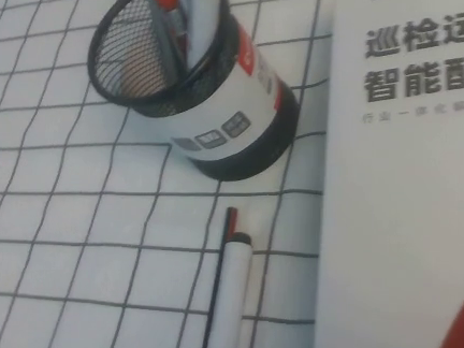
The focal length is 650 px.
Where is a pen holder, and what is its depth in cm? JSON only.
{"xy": [228, 114], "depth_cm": 36.8}
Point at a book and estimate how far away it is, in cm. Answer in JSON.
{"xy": [437, 219], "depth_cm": 29.2}
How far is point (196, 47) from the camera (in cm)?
34.2
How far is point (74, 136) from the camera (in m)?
0.517
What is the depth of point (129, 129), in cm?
49.4
